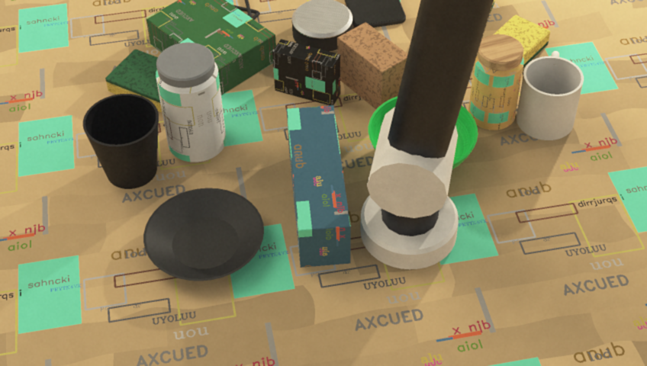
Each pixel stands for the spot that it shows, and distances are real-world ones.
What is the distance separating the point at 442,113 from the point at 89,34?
25.82 inches

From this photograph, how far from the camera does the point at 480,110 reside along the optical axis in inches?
53.58

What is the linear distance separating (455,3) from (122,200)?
1.762 ft

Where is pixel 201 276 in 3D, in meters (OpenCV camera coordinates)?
(-0.138, 0.106, 1.212)

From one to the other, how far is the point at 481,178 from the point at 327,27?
1.051ft

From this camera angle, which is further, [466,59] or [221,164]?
[221,164]

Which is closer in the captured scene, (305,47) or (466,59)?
(466,59)

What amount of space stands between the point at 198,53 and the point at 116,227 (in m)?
0.23

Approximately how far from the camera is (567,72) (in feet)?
4.49

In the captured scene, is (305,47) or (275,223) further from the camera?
(305,47)

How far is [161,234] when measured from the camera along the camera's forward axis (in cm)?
126.1

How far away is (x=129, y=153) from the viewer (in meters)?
1.27

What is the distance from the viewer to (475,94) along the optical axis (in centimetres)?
135.2

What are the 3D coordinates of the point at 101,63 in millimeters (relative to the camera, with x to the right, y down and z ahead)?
(-308, -166, 1485)

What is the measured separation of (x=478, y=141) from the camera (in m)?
1.37

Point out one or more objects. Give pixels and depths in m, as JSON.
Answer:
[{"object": "box", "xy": [307, 72], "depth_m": 1.391}, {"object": "jar", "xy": [191, 101], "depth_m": 1.270}]

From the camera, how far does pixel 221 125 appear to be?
52.59 inches

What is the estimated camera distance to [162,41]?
1.48 metres
